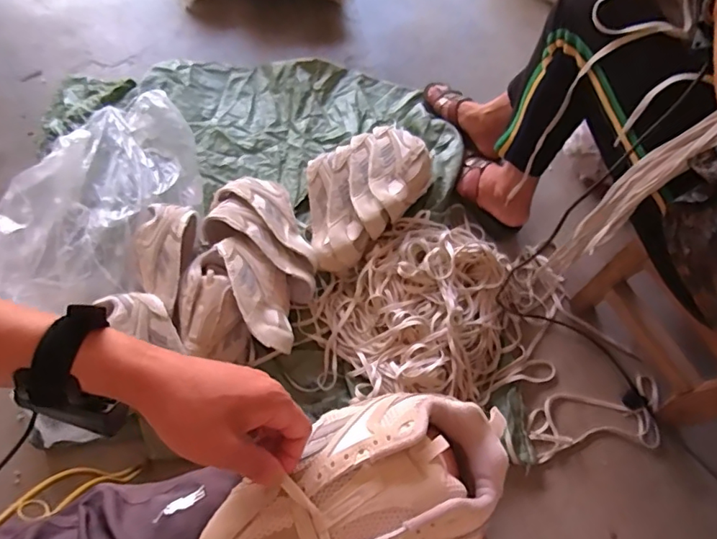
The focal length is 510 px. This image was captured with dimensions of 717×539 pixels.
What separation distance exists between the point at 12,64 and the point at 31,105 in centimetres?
14.6

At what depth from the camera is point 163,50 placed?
1.195m

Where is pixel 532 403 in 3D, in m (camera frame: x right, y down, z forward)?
(0.308, 0.236, 0.896)

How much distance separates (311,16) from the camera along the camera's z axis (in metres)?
1.231

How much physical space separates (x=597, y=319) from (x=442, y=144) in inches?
18.03

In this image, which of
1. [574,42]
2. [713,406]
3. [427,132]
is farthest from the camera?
[427,132]

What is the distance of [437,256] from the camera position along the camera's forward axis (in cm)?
90.4

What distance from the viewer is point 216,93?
1.130m

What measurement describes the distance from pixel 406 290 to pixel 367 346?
0.386ft

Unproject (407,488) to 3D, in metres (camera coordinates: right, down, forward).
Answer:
(0.035, 0.158, 0.364)

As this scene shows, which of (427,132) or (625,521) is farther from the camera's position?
(427,132)

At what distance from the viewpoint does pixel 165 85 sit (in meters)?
1.094

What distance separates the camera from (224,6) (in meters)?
1.251

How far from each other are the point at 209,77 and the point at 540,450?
3.357 ft

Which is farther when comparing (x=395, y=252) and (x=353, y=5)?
(x=353, y=5)

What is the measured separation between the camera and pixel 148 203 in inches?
35.88

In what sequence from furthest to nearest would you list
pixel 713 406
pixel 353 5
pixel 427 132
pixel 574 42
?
pixel 353 5 → pixel 427 132 → pixel 713 406 → pixel 574 42

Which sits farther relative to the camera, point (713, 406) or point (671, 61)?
point (713, 406)

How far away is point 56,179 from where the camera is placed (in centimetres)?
87.7

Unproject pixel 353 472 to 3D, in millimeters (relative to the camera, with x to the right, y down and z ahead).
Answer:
(-3, 148, 371)

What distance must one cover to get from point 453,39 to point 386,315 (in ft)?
2.549

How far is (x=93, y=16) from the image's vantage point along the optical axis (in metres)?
1.215

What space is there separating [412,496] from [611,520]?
0.635 meters
